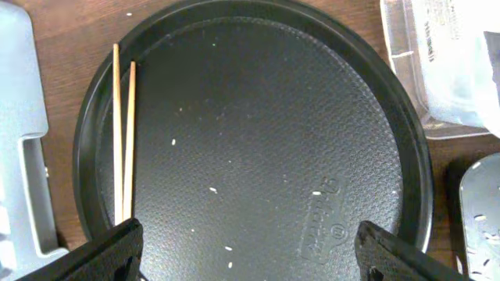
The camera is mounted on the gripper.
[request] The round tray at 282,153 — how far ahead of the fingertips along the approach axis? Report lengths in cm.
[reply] 13.9 centimeters
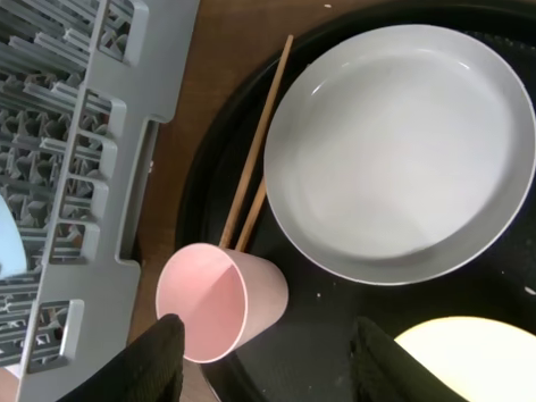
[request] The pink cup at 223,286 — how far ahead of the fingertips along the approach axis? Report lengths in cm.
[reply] 16.4 centimeters
